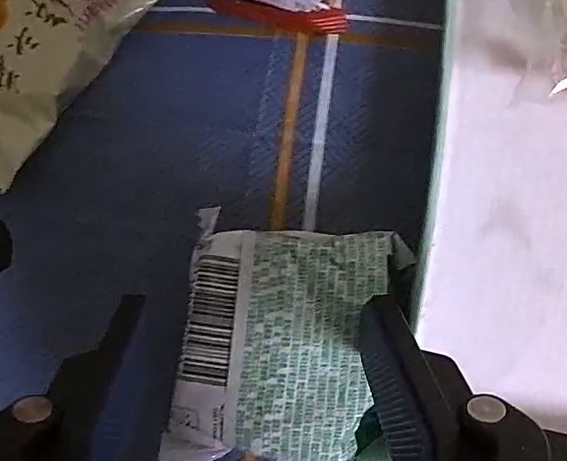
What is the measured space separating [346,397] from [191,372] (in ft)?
0.129

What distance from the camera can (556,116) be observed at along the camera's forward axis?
0.148m

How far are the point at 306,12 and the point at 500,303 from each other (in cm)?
10.2

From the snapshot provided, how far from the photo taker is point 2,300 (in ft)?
0.551

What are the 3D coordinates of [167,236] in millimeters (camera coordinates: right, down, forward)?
(-36, 2, 163)

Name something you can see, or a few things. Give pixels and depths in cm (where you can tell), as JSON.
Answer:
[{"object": "teal box", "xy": [453, 94]}, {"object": "green-white snack packet", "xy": [288, 337], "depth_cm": 12.9}]

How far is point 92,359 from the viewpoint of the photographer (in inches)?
3.65

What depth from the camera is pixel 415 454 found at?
0.266 feet

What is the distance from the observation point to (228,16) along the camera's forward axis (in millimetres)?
168

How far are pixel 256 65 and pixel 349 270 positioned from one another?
0.250 ft

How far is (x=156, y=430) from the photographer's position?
0.157m

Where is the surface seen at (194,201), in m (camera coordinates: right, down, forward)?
(-0.027, -0.009, 0.163)

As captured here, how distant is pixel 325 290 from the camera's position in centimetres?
12.9

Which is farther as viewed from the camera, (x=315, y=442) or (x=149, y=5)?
(x=149, y=5)

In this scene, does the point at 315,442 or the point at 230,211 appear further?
the point at 230,211

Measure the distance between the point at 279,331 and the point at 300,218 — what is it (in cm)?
4.1

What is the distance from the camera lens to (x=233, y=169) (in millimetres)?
163
